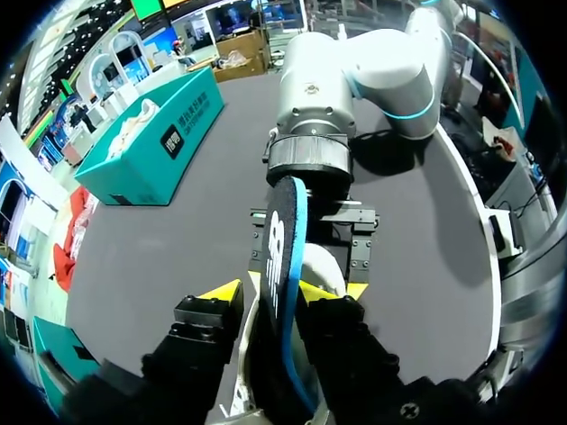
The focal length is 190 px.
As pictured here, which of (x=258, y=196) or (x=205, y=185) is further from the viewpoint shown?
(x=205, y=185)

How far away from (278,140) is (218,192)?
0.21m

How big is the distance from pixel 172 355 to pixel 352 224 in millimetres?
175

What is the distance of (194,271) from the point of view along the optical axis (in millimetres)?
249

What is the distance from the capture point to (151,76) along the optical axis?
9.807 feet

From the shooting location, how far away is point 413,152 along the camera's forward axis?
31.0 cm

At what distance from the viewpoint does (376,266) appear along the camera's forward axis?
0.22 metres

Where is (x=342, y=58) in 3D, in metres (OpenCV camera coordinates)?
(0.077, -0.195, 0.174)

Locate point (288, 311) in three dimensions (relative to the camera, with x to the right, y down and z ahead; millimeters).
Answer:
(2, 45, 78)

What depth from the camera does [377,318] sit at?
0.19 metres

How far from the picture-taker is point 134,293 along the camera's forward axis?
0.773 feet

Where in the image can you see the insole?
(282, 267)

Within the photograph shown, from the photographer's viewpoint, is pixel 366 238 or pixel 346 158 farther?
pixel 366 238

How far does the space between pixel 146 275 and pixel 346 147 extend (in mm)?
342

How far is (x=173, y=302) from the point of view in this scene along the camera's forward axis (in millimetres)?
226

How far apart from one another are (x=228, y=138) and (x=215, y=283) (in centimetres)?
31.2

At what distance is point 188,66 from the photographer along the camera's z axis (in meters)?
3.19

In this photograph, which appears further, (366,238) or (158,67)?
(158,67)
